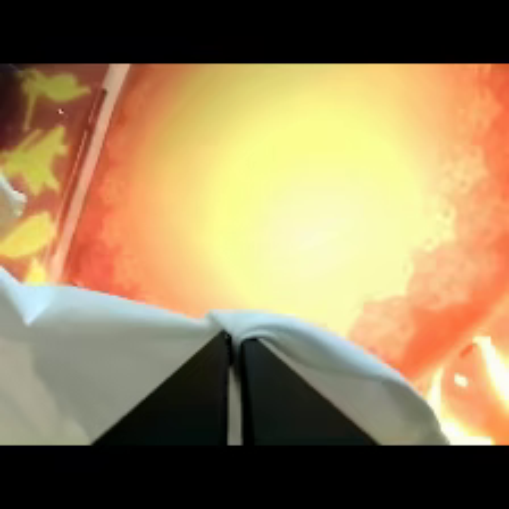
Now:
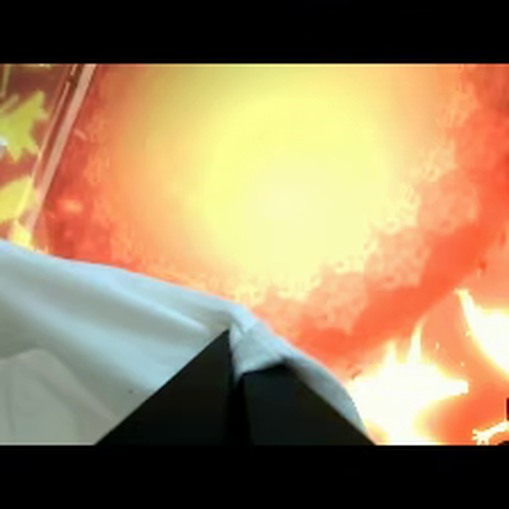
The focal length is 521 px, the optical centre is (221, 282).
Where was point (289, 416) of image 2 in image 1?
on the gripper
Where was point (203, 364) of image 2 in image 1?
on the gripper
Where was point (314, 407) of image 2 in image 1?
on the gripper
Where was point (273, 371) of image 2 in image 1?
on the gripper
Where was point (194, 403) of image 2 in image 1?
on the gripper
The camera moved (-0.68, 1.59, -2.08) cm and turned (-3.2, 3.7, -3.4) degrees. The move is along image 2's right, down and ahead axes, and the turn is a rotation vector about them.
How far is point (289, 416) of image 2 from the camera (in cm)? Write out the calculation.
In image 1: it moves with the camera, so can't triangulate
Depth ≈ 10.9 cm
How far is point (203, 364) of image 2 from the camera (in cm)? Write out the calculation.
In image 1: it moves with the camera, so can't triangulate
Depth ≈ 13.7 cm
